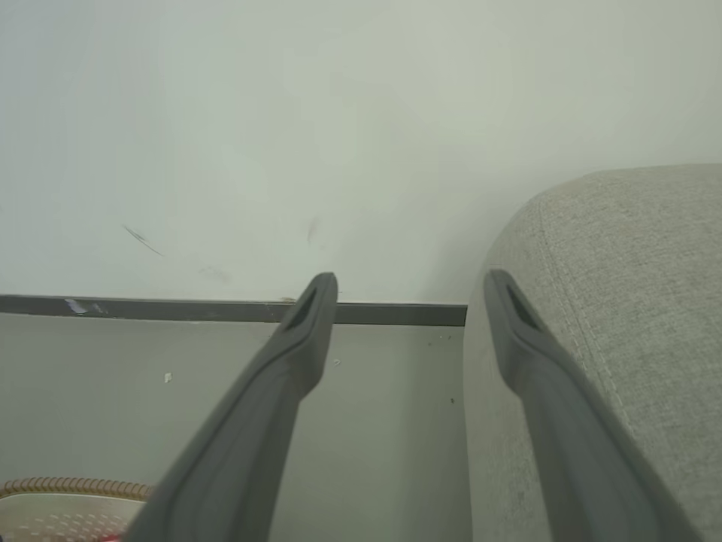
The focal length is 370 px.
From the viewpoint of this photo, the dark baseboard @ (x=134, y=306) is 64.0 centimeters away.
Straight-line distance, the dark baseboard @ (x=134, y=306) to the spot at (x=4, y=266): 21.6 centimeters.
The nearer to the camera, of the spot at (x=180, y=98) and the spot at (x=505, y=255), is the spot at (x=505, y=255).
Looking at the spot at (x=293, y=342) and the spot at (x=564, y=66), the one further back is the spot at (x=564, y=66).
Subtracting the depth of the spot at (x=424, y=433) from that of the spot at (x=4, y=266) gives 17.4 centimeters.
The camera's distance to the spot at (x=449, y=500) comes out to 39.4 centimeters.
